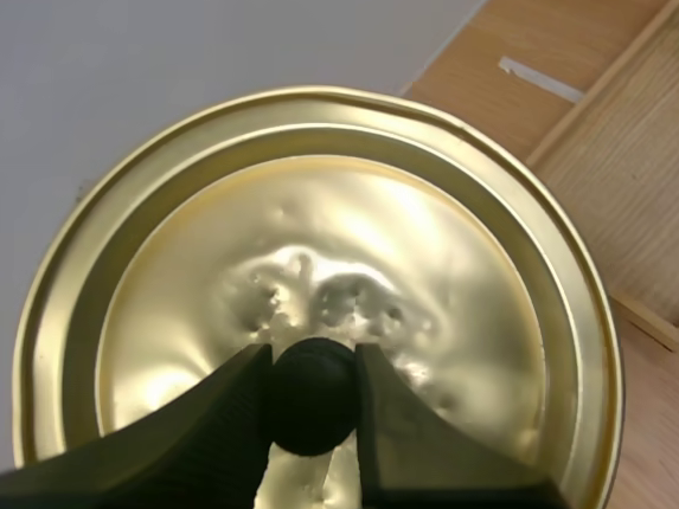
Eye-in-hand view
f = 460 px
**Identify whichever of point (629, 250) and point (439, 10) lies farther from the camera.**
Point (439, 10).

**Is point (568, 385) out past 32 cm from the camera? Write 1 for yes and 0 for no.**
0

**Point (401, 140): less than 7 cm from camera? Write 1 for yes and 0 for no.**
0

